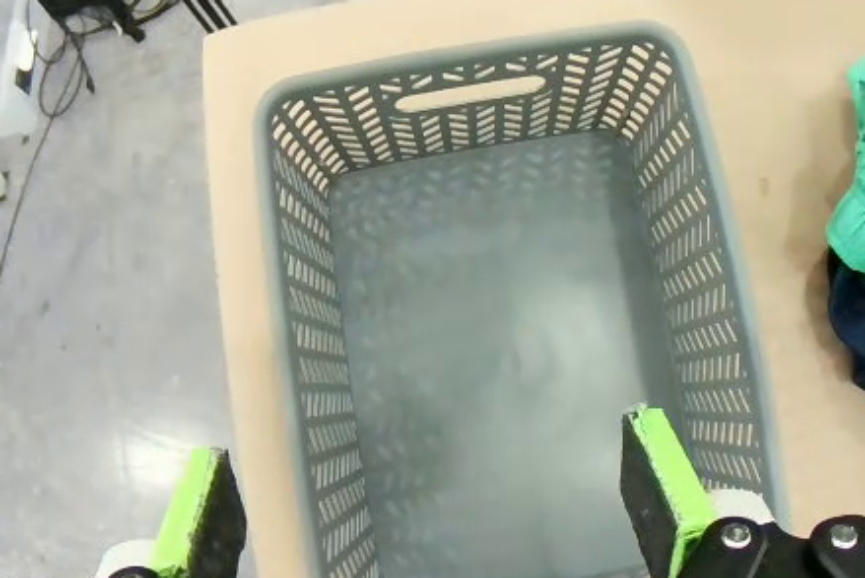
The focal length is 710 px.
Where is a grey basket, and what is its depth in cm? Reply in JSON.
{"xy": [507, 255], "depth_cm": 44.6}
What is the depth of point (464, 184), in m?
0.458
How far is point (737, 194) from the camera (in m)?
0.450
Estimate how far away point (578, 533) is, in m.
0.407
